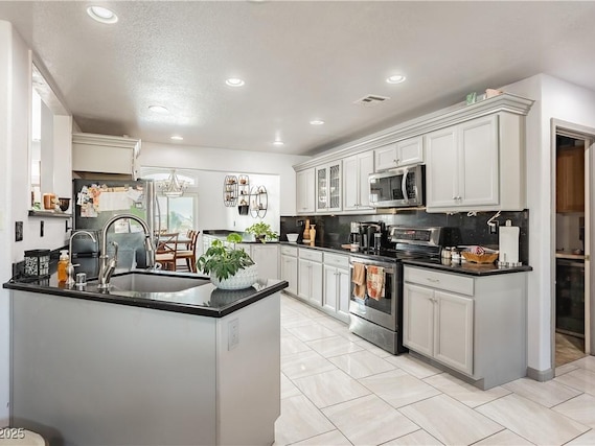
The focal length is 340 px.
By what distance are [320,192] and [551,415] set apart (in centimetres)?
380

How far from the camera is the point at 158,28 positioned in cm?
210

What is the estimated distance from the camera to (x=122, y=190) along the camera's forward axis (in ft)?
12.2

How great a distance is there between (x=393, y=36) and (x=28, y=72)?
8.07 ft

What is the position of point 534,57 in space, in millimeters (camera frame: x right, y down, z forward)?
(1714, -1192, 2449)

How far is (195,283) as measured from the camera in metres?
2.23

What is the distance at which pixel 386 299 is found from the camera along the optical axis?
11.0 feet

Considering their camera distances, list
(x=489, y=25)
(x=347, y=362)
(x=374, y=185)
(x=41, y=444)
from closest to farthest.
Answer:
(x=41, y=444) < (x=489, y=25) < (x=347, y=362) < (x=374, y=185)

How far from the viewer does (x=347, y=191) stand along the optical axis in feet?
15.4

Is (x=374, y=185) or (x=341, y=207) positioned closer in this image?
(x=374, y=185)

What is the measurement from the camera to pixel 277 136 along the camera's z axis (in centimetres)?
479

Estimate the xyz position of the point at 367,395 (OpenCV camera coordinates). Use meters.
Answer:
(0.52, 1.28, 2.53)

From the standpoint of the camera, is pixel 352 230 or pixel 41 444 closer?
pixel 41 444

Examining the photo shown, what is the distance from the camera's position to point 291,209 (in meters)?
6.06

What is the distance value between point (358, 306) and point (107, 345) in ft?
8.67

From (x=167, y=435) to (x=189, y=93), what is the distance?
2722 millimetres

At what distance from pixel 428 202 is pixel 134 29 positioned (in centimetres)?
281

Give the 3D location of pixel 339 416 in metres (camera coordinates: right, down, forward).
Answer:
(0.28, 1.29, 2.27)

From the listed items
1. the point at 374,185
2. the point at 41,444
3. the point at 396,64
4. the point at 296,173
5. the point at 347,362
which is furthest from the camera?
the point at 296,173

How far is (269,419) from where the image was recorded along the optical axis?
1.88 metres

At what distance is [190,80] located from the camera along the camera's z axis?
9.42 ft

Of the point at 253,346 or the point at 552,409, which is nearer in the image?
the point at 253,346

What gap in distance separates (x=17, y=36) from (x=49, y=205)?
1184mm
